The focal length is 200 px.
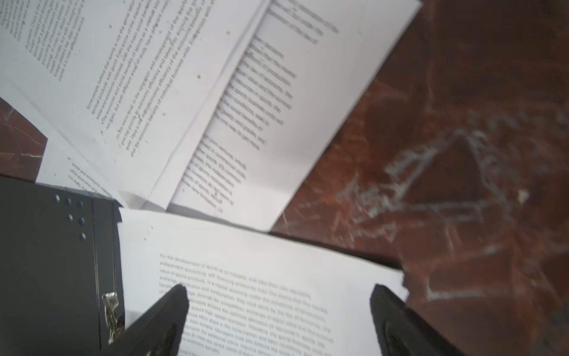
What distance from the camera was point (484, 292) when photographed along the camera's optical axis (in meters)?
0.123

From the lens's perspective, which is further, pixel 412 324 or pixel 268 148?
pixel 268 148

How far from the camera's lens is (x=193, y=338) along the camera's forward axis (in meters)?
0.175

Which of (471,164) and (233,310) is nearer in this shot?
(471,164)

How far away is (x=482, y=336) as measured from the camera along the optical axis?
0.414 ft

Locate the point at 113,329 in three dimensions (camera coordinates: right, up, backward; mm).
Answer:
(-162, -138, -197)

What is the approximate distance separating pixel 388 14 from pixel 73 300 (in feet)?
1.160

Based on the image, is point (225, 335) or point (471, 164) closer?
point (471, 164)

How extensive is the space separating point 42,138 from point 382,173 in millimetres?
297

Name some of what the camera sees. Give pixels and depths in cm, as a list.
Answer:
- metal clip [110,311]: 19.5 cm

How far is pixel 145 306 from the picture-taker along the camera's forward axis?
0.181 meters

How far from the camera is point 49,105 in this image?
18.1cm

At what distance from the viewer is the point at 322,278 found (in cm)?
14.3

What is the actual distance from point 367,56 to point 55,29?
25.2 centimetres

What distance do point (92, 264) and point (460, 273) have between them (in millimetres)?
301

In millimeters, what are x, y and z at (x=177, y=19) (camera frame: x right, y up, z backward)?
(-71, 107, -143)

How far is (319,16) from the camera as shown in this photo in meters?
0.123

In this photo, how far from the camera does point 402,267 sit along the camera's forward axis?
13.2 centimetres
